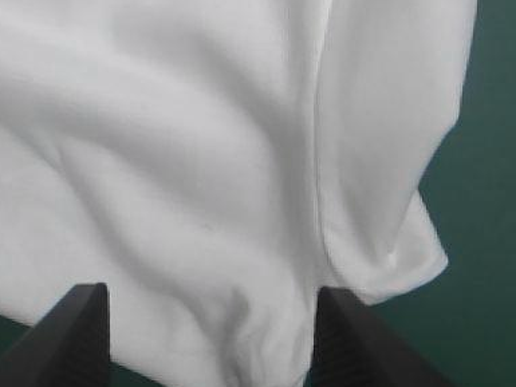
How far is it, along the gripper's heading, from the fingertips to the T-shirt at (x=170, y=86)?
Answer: 12.9 centimeters
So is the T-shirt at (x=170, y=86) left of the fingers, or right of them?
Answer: left
